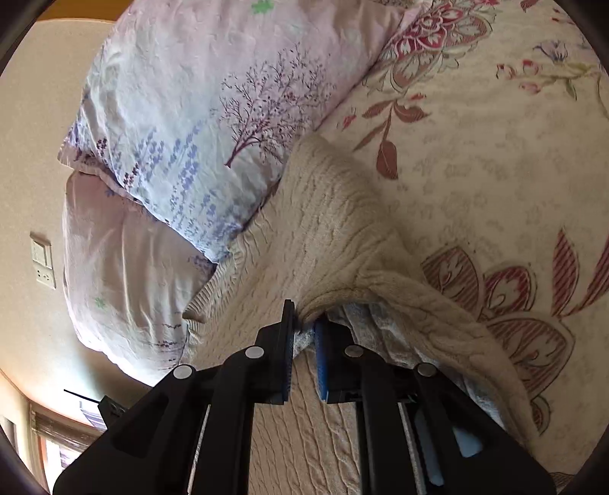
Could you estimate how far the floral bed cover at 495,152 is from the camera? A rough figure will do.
Maybe 8 cm.
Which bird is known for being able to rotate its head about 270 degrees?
The owl
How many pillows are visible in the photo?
Two pillows
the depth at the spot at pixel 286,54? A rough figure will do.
Its depth is about 16 cm.
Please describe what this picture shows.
A black two-fingered gripper is grasping a beige cable-knit garment on a bed with a floral cover, with pale patterned pillows lying nearby.
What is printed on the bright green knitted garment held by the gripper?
The knitted garment is beige rather than bright green, and it has a cable-knit texture with no visible print.
